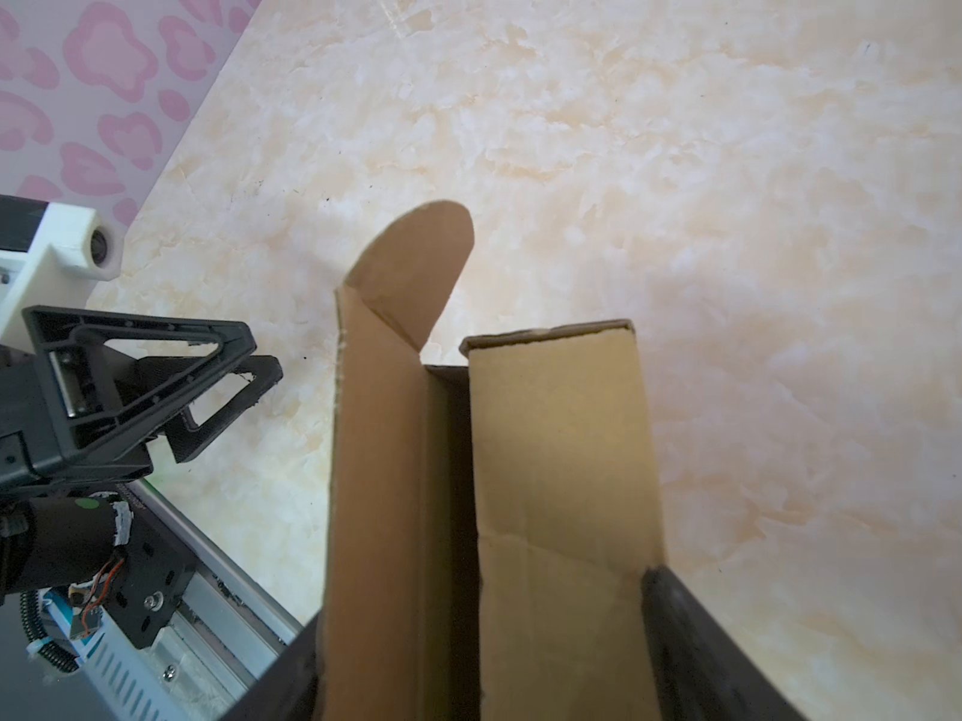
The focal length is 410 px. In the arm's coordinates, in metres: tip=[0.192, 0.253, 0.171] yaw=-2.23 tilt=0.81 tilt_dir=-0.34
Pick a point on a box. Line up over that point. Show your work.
Box: at (495, 517)
Spot straight below the gripper: (501, 593)
Offset right in the image ≈ 0.001 m
Offset up in the image ≈ 0.016 m
Image right, in the arm's axes = (cos(yaw), sin(yaw)) = (cos(-2.23), sin(-2.23)) = (-0.612, -0.790)
Image up, in the arm's axes = (-sin(yaw), cos(yaw)) = (0.790, -0.612)
Move = offset right × image right + offset up × image up = 0.001 × (-0.612, -0.790) + 0.016 × (0.790, -0.612) = (0.012, -0.011) m
New position = tip + move = (0.192, 0.253) + (0.012, -0.011) = (0.204, 0.242) m
Length of the move = √(0.012² + (-0.011)²) = 0.016 m
Lined up before moving (within 0.02 m)? 0.016 < 0.02, so yes
